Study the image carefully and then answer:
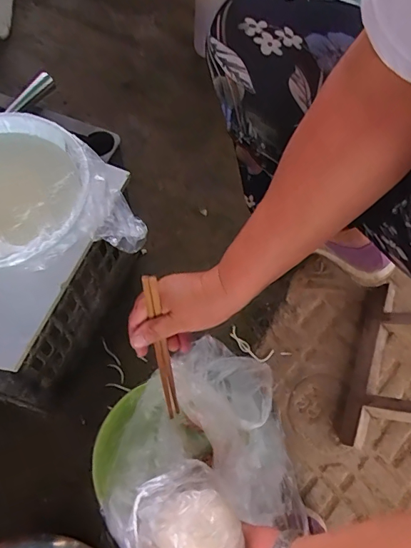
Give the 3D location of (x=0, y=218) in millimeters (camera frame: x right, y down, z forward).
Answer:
(-198, -53, 420)

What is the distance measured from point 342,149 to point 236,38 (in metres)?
0.166

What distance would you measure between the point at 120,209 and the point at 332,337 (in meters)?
0.453

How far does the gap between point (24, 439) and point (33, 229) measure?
0.371 metres

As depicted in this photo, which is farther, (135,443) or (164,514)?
(135,443)

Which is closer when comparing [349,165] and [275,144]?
[349,165]

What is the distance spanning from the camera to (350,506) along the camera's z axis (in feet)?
2.104

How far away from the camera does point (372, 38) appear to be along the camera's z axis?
11.42 inches

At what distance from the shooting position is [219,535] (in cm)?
38.7

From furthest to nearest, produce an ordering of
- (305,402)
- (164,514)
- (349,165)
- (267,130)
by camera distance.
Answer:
(305,402)
(267,130)
(164,514)
(349,165)

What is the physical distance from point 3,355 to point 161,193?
50.0cm

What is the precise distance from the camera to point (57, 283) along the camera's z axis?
430 mm

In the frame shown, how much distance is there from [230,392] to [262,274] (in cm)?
19.7

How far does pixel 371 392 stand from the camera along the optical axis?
69.1 centimetres

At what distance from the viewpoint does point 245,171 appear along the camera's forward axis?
0.584 metres

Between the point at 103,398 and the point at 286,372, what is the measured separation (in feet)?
0.962

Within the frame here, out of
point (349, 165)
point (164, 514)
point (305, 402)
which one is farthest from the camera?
point (305, 402)

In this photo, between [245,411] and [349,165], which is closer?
[349,165]

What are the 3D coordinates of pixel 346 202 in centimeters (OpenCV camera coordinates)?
(11.8, -6.0, 36.5)

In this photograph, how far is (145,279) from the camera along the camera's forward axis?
1.364 ft

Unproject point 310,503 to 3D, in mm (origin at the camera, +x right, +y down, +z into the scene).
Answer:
(155, 339, 643)

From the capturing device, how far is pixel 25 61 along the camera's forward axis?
947mm

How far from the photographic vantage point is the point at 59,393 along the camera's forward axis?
656 mm
